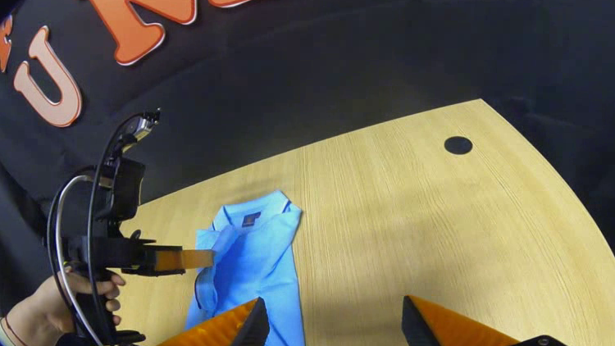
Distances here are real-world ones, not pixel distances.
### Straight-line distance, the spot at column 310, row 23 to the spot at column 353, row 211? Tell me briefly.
Looks like 351 mm.

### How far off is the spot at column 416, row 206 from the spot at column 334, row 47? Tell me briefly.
Roughly 321 mm in a straight line.

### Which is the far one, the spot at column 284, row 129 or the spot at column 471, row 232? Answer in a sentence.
The spot at column 284, row 129 is deeper.

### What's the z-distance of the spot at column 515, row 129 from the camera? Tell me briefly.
404 mm.

